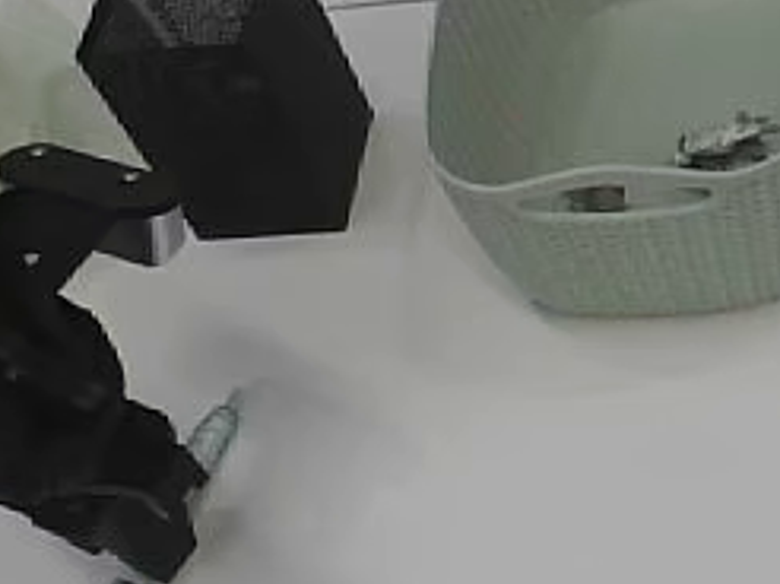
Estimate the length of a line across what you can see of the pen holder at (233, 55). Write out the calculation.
Real span ≈ 9.4 cm
Edges: (128, 132), (331, 34)
Span in the image = √((331 - 128)² + (132 - 34)²) = 225 px
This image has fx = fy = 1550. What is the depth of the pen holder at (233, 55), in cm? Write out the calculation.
Distance from the camera = focal length × real span / span in the image = 1550 × 9.4 / 225 = 64.8 cm
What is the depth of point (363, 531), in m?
0.598
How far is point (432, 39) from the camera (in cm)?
59.0
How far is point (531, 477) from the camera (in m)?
0.592
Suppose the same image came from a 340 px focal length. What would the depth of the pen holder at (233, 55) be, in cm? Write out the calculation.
Distance from the camera = focal length × real span / span in the image = 340 × 9.4 / 225 = 14.2 cm
